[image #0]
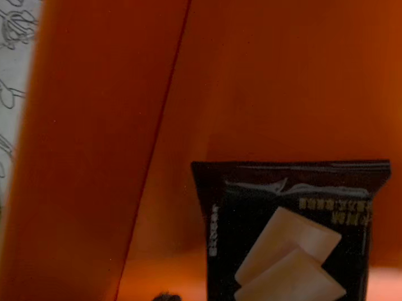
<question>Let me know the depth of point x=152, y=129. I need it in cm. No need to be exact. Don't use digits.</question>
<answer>Eleven centimetres</answer>
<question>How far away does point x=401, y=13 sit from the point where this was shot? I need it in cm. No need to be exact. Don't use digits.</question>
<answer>Nine centimetres</answer>
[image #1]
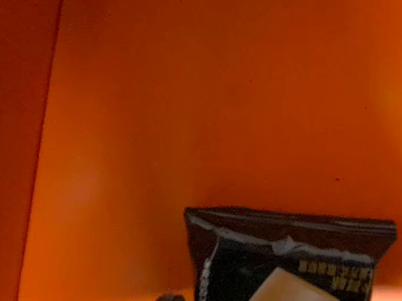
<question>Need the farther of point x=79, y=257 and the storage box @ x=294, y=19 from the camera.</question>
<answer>Point x=79, y=257</answer>
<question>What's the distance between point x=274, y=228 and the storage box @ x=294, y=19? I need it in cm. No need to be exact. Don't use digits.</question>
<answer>Five centimetres</answer>
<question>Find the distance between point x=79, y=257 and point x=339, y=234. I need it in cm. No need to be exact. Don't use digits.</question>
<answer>Seven centimetres</answer>
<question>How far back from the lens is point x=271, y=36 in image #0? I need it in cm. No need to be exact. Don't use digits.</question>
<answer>Ten centimetres</answer>
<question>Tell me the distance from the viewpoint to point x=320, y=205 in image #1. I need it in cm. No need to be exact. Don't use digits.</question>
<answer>Ten centimetres</answer>
